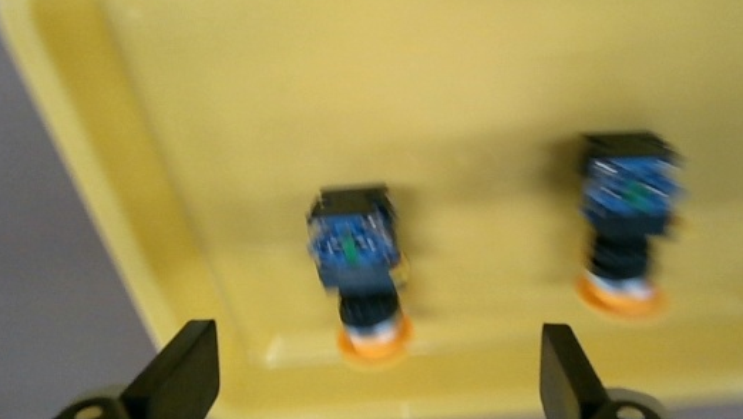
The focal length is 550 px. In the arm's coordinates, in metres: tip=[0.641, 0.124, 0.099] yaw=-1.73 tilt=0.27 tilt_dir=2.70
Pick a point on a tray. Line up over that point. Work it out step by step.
Tray: at (148, 148)
Going straight down, the gripper lands at: (414, 179)
Offset right in the image ≈ -0.124 m
Offset up in the image ≈ 0.016 m
Image right, in the arm's axes = (cos(yaw), sin(yaw)) = (cos(-1.73), sin(-1.73)) = (-0.159, -0.987)
Image up, in the arm's axes = (-sin(yaw), cos(yaw)) = (0.987, -0.159)
Move = offset right × image right + offset up × image up = -0.124 × (-0.159, -0.987) + 0.016 × (0.987, -0.159) = (0.036, 0.120) m
Goal = tip + move = (0.641, 0.124) + (0.036, 0.120) = (0.677, 0.244) m
Length of the move = √(0.036² + 0.120²) = 0.125 m
Lined up to begin with (within 0.02 m)? 0.125 ≥ 0.02, so no
